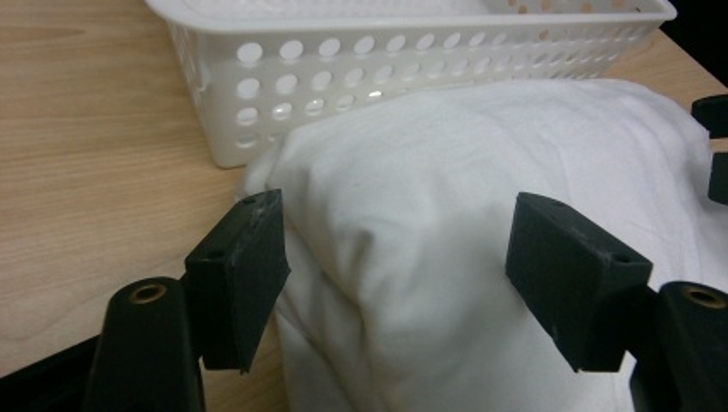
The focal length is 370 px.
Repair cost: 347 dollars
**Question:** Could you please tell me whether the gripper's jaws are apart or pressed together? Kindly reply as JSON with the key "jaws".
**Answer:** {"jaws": "apart"}

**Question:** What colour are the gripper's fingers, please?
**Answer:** Black or very dark

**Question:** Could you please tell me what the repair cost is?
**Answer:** 347 dollars

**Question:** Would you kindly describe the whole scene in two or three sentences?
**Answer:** A bulging, wrinkled white cloth lies on a light wood-grain surface, in front of a white plastic basket with rows of round holes. Two gripper fingers reach in from the left and right near the bottom of the view.

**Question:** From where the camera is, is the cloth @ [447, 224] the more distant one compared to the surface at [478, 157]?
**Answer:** no

